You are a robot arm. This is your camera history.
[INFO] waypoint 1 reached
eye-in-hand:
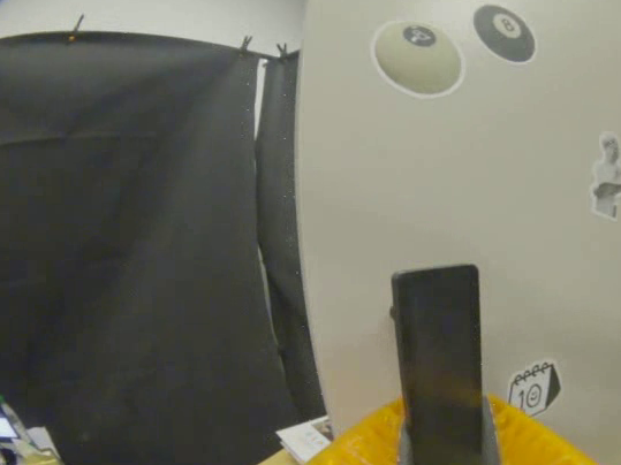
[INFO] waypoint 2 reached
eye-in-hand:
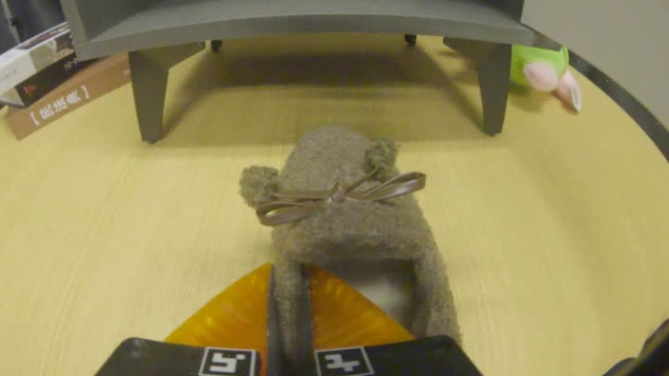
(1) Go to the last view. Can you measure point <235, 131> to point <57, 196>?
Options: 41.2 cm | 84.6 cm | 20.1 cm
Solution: 20.1 cm
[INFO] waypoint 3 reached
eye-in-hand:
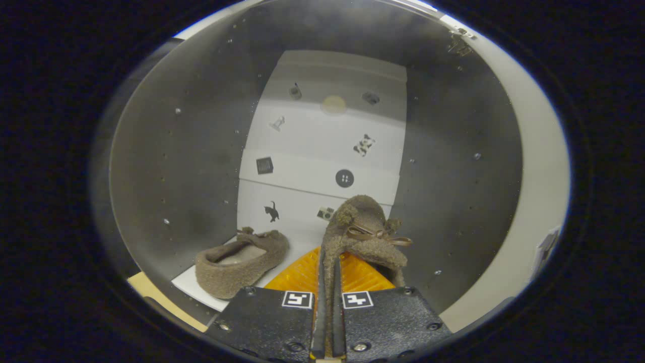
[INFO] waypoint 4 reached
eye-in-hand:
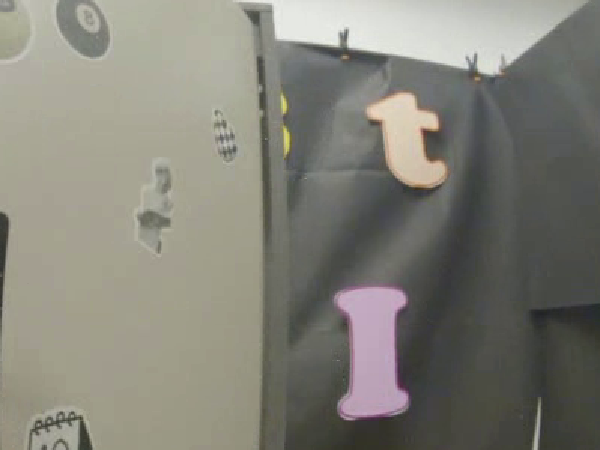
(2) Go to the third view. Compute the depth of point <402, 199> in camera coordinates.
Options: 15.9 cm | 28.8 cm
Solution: 28.8 cm
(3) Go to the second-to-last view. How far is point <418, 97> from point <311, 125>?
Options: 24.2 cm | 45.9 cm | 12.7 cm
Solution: 24.2 cm
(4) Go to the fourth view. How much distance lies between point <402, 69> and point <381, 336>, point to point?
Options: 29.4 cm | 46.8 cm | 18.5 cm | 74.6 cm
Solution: 74.6 cm
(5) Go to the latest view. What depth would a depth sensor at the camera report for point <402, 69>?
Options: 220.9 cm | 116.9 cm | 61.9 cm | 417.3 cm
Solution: 116.9 cm
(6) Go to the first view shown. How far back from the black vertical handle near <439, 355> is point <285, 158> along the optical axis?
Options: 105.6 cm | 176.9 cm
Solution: 105.6 cm
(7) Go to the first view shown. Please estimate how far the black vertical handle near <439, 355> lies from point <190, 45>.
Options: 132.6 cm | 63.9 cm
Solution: 132.6 cm
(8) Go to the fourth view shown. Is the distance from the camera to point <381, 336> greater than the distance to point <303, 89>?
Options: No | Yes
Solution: No
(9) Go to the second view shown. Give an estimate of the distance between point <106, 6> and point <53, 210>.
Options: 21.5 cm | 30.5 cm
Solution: 21.5 cm
